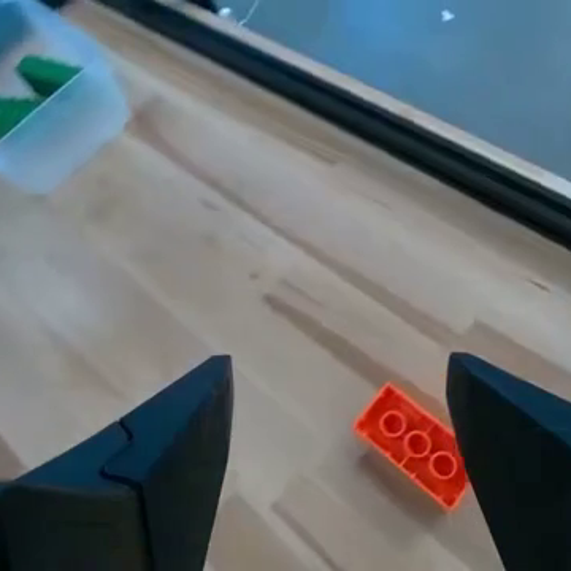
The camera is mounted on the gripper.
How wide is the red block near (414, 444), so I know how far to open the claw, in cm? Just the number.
3.3
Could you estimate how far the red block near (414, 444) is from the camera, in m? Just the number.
0.275
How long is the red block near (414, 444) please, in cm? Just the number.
6.2
